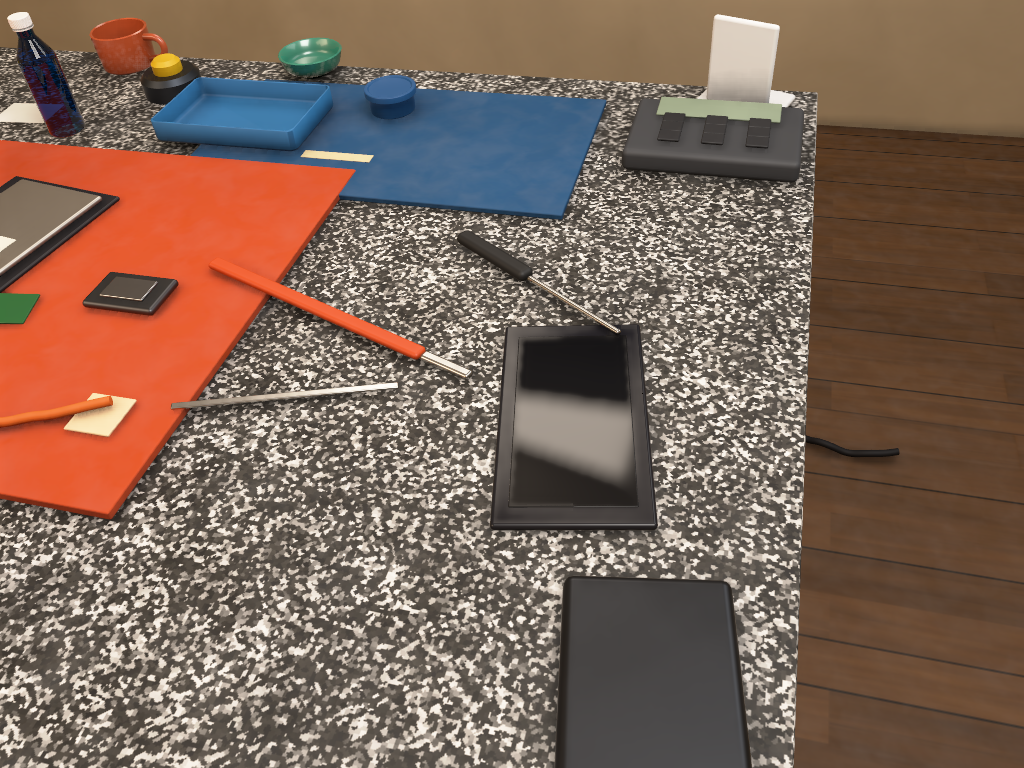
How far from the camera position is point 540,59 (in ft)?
9.103

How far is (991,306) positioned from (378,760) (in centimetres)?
191.5

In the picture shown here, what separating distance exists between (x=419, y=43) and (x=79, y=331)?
2149 millimetres

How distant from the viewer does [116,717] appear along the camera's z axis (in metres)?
0.650

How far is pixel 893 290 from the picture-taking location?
6.924ft

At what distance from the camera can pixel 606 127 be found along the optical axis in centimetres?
123.5

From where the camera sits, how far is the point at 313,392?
875mm

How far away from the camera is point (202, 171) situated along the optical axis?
3.916 feet

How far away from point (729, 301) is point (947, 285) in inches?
55.89

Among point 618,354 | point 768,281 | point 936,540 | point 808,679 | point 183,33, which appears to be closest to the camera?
point 618,354

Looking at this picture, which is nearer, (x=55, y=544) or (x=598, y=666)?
(x=598, y=666)

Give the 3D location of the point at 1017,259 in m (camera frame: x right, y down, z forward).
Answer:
(1.228, -0.302, 2.165)

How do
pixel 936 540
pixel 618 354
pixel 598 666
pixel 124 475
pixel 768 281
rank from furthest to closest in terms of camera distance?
pixel 936 540
pixel 768 281
pixel 618 354
pixel 124 475
pixel 598 666

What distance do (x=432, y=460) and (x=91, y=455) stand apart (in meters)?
0.318

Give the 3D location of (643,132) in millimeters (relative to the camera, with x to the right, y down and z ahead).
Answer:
(171, -327, 1158)

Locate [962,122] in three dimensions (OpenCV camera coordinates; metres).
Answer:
(1.304, -0.757, 2.580)

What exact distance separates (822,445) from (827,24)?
4.496 feet

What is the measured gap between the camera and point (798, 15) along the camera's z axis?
2.493 meters

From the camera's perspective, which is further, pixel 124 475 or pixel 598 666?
pixel 124 475

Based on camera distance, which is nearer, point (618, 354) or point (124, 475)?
point (124, 475)

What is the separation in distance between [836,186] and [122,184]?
1.910m

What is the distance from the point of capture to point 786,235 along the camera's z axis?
102.7 centimetres

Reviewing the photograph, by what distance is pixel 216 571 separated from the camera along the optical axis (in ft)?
2.421
